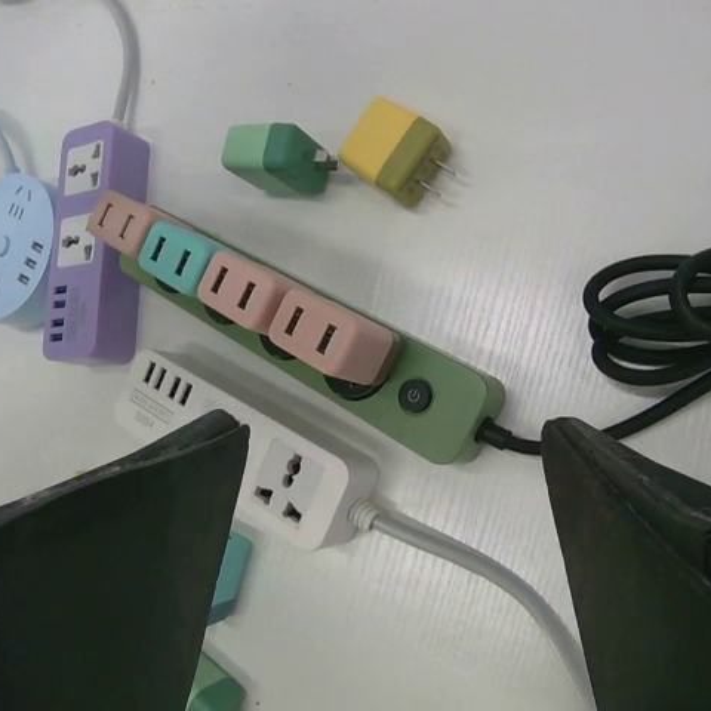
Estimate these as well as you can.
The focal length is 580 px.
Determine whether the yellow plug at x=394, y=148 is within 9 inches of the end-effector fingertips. Yes.
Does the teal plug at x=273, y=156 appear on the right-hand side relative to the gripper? No.
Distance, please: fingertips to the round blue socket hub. 15.2 inches from the fingertips.
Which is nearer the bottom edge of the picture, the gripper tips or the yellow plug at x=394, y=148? The gripper tips are closer to the bottom edge than the yellow plug at x=394, y=148.
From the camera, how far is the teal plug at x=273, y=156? 11.9 inches.
